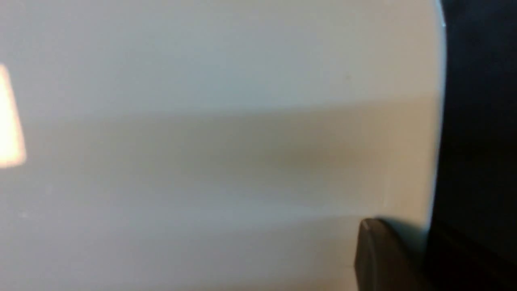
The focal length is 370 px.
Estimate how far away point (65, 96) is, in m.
0.120
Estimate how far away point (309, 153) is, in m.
0.119
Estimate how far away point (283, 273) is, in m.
0.128
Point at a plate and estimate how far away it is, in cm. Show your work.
Location: (201, 142)
Edges: (26, 145), (436, 145)
Size in the image = 436 - 26 = 410 px
Actual size ≈ 13.5 cm
Distance = focal length · actual size / size in the image = 370 · 13.5 / 410 = 12.2 cm
